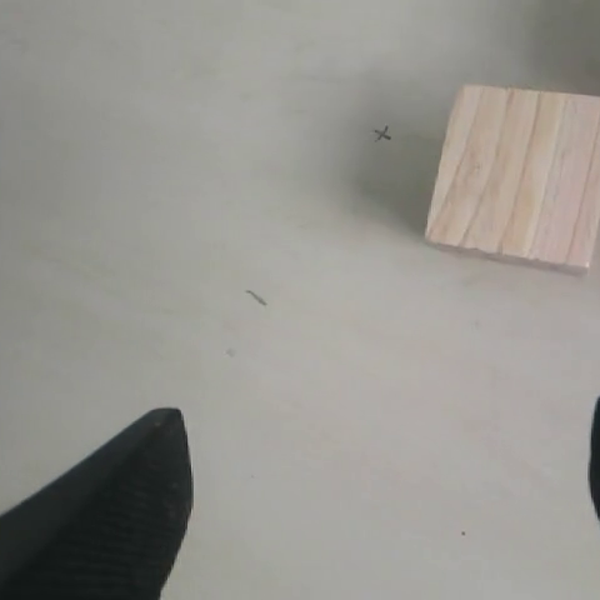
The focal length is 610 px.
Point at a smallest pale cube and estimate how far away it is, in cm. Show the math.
Position in the image: (526, 155)
Opposite edges: (505, 258), (539, 91)
Span in the image = sqrt((539 - 505)^2 + (258 - 91)^2) = 170 px
Physical span ≈ 6.2 cm
Depth = focal length * physical span / span in the image = 610 * 6.2 / 170 = 22.2 cm
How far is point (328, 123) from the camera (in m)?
0.32
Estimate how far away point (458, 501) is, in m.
0.28
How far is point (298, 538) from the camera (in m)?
0.31
